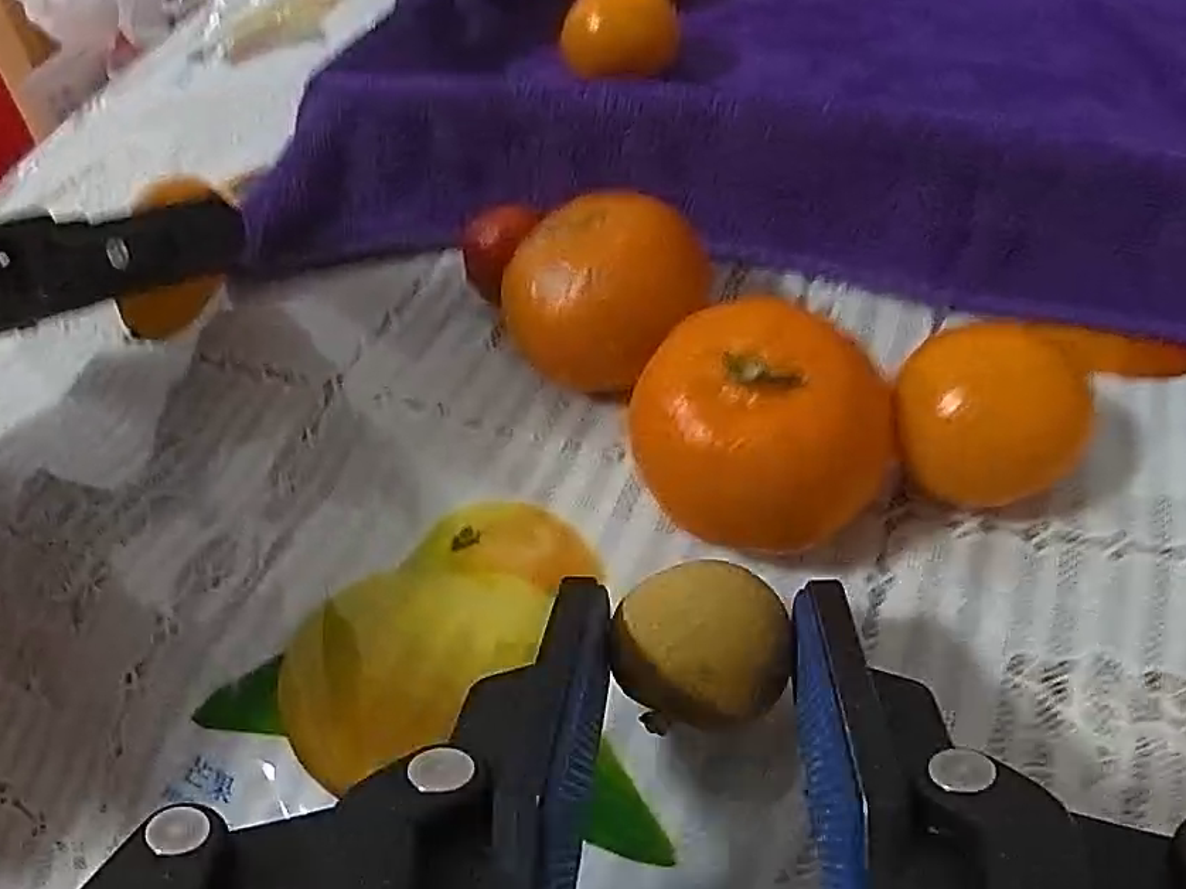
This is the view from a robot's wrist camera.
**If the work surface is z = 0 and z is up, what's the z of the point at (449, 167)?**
Approximately 1.9 cm

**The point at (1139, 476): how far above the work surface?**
Approximately 0.0 cm

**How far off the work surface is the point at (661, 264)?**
Approximately 2.6 cm

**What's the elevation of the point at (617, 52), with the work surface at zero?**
Approximately 2.2 cm

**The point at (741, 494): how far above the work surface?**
Approximately 2.3 cm

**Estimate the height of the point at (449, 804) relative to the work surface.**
Approximately 5.1 cm

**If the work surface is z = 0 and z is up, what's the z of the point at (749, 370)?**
Approximately 3.4 cm

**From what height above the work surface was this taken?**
Approximately 12.7 cm

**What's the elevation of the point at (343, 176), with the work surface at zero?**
Approximately 1.9 cm

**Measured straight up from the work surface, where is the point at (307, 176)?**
Approximately 2.1 cm

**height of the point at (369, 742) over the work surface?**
Approximately 0.0 cm

